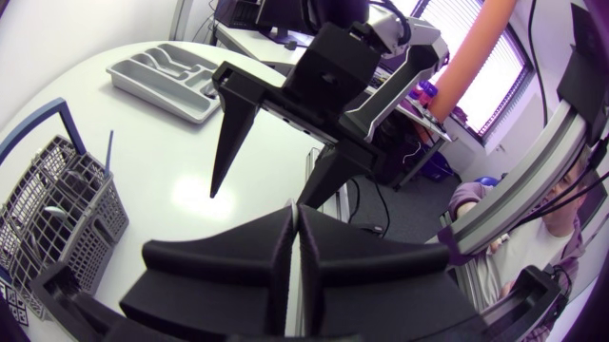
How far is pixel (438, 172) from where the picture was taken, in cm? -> 228.4 centimetres
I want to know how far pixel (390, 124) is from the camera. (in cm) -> 181.8 centimetres
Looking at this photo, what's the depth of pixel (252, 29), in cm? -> 127.4 centimetres
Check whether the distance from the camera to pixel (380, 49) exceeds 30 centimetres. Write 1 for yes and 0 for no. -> 0
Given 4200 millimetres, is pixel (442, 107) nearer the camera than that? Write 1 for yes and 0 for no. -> 1
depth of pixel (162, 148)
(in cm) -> 38.3 centimetres
